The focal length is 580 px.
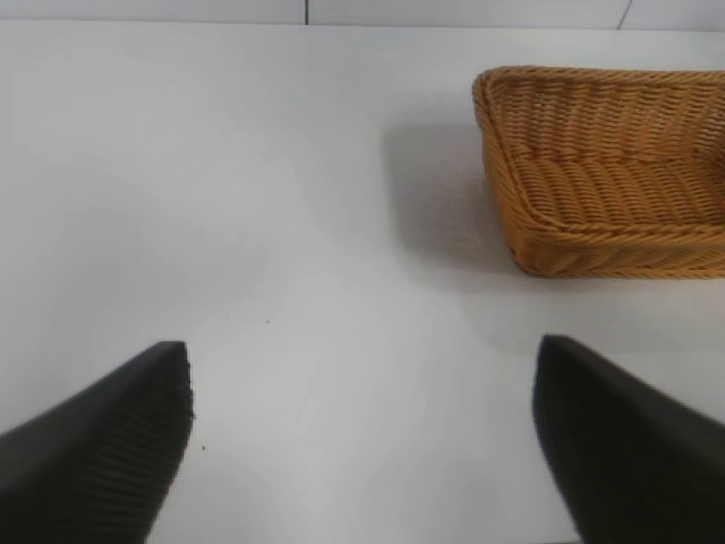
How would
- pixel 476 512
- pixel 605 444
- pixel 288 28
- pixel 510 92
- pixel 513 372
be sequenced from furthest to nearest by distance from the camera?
pixel 288 28, pixel 510 92, pixel 513 372, pixel 476 512, pixel 605 444

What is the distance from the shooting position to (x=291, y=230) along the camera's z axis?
0.479m

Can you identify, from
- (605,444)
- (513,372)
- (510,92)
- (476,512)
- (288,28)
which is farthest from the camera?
(288,28)

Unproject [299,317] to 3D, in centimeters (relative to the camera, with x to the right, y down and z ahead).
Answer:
(-5.1, 4.5, 42.8)

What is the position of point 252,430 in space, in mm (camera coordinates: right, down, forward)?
(-75, 110, 372)

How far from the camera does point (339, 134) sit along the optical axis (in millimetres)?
559

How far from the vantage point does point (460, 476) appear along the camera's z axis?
36.6cm

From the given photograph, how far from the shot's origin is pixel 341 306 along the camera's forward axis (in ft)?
1.434

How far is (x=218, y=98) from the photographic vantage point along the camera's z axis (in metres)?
0.576

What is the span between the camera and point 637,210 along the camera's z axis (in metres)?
0.515

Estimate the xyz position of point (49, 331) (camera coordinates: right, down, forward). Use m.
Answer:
(-0.219, 0.051, 0.403)

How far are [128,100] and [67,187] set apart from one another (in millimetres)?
121

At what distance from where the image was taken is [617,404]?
9.1 centimetres

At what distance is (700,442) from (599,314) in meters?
0.401

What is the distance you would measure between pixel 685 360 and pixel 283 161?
1.191 feet

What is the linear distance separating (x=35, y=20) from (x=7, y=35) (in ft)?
0.116

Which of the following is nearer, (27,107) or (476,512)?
(476,512)

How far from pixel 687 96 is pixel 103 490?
0.568 metres

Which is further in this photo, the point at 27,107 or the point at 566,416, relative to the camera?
the point at 27,107

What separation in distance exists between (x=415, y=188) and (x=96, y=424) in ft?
1.486

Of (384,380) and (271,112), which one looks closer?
(384,380)

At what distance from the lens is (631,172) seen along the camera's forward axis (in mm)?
546

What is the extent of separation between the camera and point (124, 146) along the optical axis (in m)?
0.521
